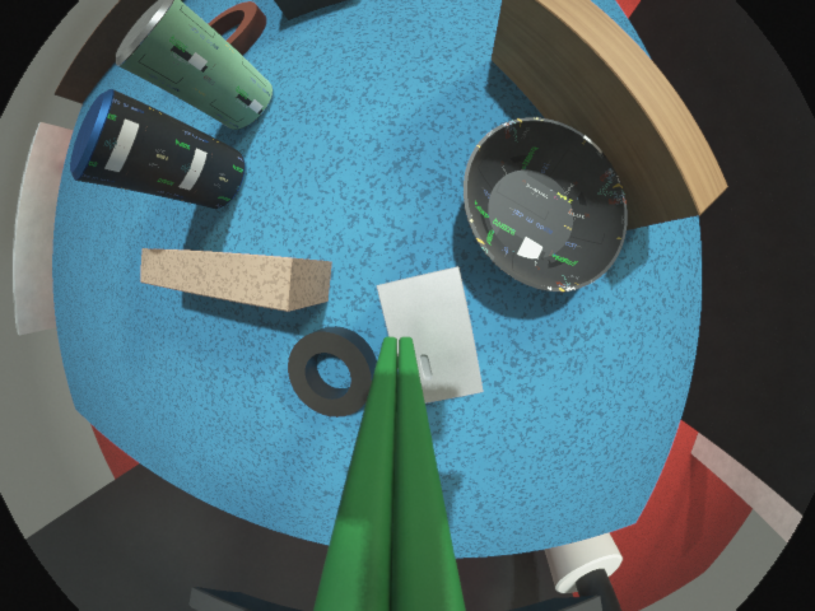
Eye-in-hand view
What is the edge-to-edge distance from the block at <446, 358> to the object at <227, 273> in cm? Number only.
4.2
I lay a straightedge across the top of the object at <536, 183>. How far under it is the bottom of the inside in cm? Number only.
3.7
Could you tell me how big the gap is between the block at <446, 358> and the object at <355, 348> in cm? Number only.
2.3
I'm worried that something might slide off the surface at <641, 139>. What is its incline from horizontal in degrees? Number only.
90
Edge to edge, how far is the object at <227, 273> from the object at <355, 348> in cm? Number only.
1.7
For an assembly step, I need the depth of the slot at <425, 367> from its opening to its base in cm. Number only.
0.4
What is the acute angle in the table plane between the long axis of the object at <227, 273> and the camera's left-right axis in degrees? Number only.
7
